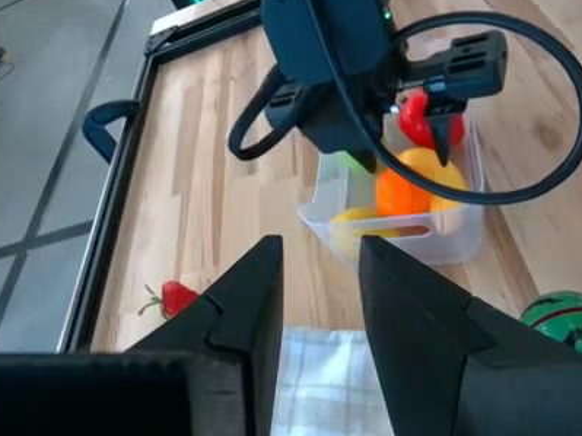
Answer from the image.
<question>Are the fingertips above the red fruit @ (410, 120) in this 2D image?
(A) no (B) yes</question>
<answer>(A)</answer>
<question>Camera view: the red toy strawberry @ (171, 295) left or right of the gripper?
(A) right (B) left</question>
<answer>(B)</answer>
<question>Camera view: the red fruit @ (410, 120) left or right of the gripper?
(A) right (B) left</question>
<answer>(A)</answer>
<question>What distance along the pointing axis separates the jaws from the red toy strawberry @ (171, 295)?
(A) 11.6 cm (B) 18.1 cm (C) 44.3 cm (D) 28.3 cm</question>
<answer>(D)</answer>
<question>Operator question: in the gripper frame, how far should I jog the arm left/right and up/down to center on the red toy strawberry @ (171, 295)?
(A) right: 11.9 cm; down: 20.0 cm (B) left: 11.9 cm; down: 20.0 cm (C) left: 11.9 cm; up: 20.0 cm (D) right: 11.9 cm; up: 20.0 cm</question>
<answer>(B)</answer>
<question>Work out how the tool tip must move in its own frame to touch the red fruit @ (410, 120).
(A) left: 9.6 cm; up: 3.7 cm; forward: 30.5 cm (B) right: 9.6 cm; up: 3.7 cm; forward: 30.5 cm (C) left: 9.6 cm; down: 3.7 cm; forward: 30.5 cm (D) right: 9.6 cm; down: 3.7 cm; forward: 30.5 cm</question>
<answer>(D)</answer>
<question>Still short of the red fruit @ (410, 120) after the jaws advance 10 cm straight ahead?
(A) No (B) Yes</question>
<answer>(B)</answer>
